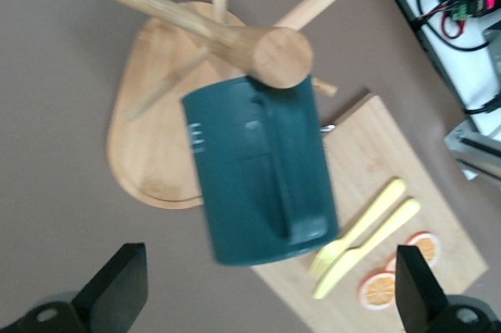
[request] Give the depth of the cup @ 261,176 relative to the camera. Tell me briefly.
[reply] Looks like 208 mm.
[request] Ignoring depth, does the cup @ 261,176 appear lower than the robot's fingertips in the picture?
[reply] No.
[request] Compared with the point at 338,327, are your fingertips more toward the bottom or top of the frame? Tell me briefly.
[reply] The fingertips are nearer the top of the frame than the point at 338,327.
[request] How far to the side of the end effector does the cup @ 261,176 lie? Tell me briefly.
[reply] Looks like 7 mm to the left.
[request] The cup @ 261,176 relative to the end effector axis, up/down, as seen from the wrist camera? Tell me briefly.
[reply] Estimate: 26 mm up.
